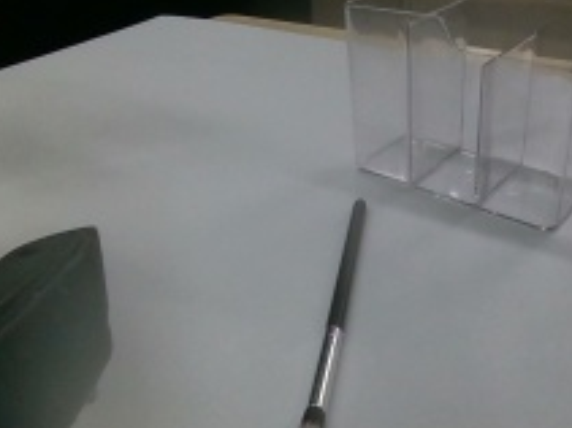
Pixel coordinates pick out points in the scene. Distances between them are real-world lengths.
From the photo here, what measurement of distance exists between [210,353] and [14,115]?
345mm

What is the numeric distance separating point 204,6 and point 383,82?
100.4 cm

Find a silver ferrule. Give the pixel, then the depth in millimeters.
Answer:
[326, 364], 224 millimeters

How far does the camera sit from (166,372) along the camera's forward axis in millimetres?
239

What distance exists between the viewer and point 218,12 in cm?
126.1

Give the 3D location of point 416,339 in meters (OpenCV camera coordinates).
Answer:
(0.053, 0.051, 0.236)

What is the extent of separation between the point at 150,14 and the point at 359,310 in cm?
101.0

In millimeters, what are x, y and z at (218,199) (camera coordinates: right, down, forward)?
(-38, -9, 349)

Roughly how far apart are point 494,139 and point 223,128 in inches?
8.41

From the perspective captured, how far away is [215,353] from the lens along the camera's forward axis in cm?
24.4

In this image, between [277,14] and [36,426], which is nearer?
[36,426]

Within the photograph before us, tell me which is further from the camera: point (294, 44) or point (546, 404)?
point (294, 44)

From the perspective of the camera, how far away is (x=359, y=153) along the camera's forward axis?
351 mm

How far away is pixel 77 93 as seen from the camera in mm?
530

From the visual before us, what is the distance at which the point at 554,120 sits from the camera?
253mm

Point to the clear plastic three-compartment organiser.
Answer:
[483, 98]

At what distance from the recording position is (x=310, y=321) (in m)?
0.253

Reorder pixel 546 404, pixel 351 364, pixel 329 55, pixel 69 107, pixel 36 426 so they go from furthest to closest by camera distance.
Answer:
1. pixel 329 55
2. pixel 69 107
3. pixel 351 364
4. pixel 546 404
5. pixel 36 426

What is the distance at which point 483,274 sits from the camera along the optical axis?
10.35 inches
